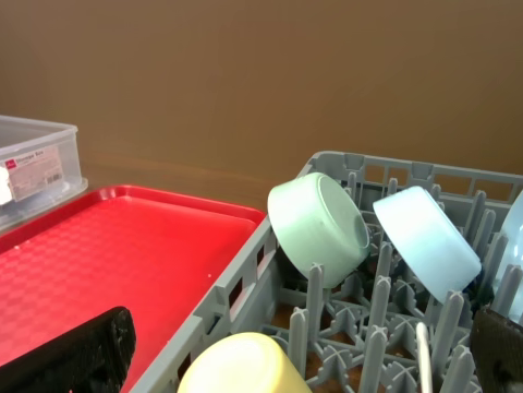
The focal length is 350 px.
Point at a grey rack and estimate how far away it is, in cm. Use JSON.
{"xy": [351, 323], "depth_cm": 32.9}
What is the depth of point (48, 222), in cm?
47.7
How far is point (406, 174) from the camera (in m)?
0.496
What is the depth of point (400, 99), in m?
0.557
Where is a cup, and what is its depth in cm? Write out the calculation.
Position in the image: (438, 254)
Endpoints: (393, 194), (463, 288)
Apparent size = √((463 - 393)² + (288 - 194)²) = 117 px
True size ≈ 10.2 cm
Depth = focal length · true size / apparent size = 350 · 10.2 / 117 = 30.5 cm
